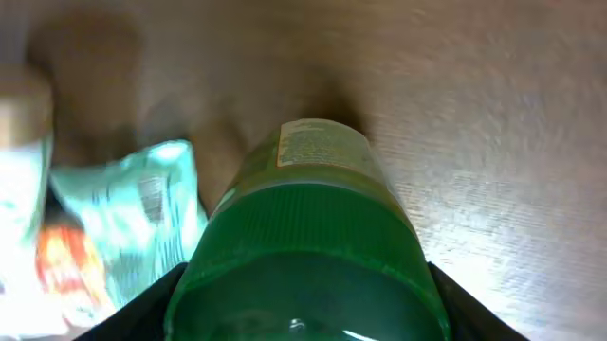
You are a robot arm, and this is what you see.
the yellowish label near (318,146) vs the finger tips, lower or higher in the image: Higher.
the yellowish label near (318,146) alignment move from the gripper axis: Move the gripper 0.6 cm right and 3.6 cm up.
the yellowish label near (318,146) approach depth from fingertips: 1 inch.
